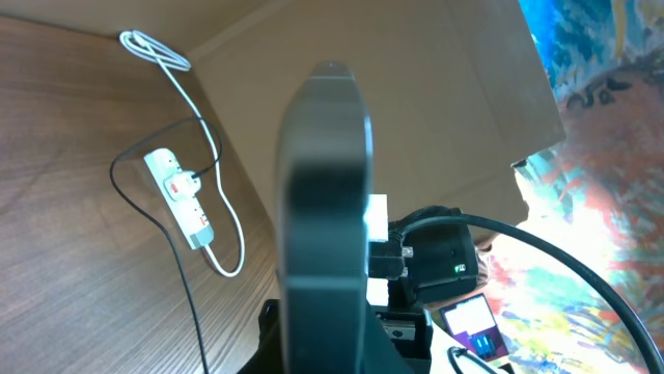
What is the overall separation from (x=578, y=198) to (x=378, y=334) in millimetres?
2497

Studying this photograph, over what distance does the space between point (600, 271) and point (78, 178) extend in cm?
270.9

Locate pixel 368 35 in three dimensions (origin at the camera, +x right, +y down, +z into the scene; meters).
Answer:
(0.086, -0.363, 0.803)

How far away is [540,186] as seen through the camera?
6.897ft

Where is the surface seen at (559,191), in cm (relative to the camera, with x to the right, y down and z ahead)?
(141.5, 2.3, 208.0)

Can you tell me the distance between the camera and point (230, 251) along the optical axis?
29.55 inches

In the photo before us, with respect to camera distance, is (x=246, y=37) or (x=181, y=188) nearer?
(x=181, y=188)

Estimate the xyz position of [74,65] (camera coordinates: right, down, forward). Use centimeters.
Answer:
(-43.3, -20.4, 55.7)

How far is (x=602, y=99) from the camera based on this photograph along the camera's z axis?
75.15 inches

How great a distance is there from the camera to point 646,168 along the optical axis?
1931 mm

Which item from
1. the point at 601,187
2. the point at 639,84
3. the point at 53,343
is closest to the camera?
the point at 53,343

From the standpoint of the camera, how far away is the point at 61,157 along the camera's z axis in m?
0.48

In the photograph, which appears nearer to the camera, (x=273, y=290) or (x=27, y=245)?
(x=27, y=245)

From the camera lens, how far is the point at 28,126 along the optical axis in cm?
45.5

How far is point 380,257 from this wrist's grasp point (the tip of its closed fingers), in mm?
61

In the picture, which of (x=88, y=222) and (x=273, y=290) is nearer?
(x=88, y=222)

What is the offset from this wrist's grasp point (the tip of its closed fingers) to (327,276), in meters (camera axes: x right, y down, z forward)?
(0.000, -0.018, -0.038)

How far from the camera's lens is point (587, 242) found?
2.11m

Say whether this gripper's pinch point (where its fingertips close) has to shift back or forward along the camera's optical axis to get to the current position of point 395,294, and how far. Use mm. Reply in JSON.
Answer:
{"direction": "forward", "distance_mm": 169}

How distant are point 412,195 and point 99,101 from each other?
2.264ft

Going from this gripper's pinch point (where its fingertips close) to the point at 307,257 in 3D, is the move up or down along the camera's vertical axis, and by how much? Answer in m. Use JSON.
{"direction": "up", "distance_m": 0.022}

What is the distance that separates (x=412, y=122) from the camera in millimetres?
824

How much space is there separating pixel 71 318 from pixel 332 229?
20.00 inches

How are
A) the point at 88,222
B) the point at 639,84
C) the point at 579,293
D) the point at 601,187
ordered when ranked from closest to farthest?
the point at 88,222, the point at 639,84, the point at 601,187, the point at 579,293

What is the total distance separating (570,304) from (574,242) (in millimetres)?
461

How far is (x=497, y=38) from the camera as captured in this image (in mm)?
748

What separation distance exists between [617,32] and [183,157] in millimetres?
2311
